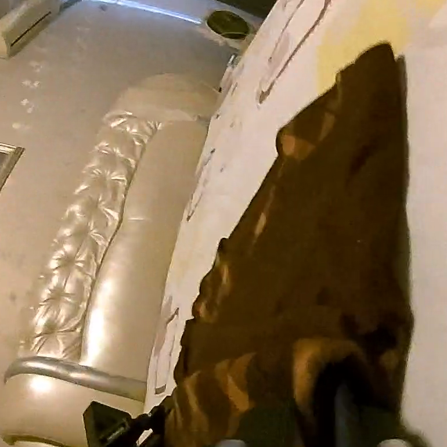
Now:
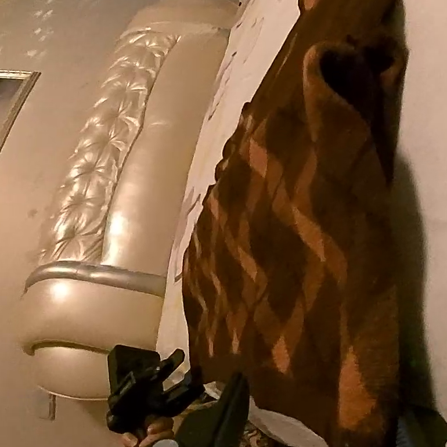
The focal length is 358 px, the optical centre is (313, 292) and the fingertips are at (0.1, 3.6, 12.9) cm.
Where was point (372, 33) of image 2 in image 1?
[373, 308]
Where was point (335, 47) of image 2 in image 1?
[334, 352]
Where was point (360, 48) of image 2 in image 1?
[359, 338]
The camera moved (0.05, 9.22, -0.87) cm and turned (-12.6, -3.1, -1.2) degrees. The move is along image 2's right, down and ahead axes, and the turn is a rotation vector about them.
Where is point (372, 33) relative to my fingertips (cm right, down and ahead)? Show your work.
Match in image 1: (373, 308)
Lens distortion: too large to triangulate
Depth ≈ 12.8 cm
Right of the camera ≈ 2.6 cm
Down from the camera ≈ -11.6 cm
From the fingertips = (right, down, depth) - fingertips = (2.6, -11.6, 12.8) - (0.1, 3.6, 12.9) = (2.5, -15.2, -0.1) cm
If I closed now, would that point be between the fingertips? no
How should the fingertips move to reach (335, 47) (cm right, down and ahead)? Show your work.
Match in image 1: (334, 352)
Lens distortion: too large to triangulate
Depth ≈ 11.8 cm
Right of the camera ≈ 0.9 cm
Down from the camera ≈ -9.7 cm
From the fingertips = (right, down, depth) - fingertips = (0.9, -9.7, 11.8) - (0.1, 3.6, 12.9) = (0.8, -13.3, -1.1) cm
If I closed now, would that point be between the fingertips? no
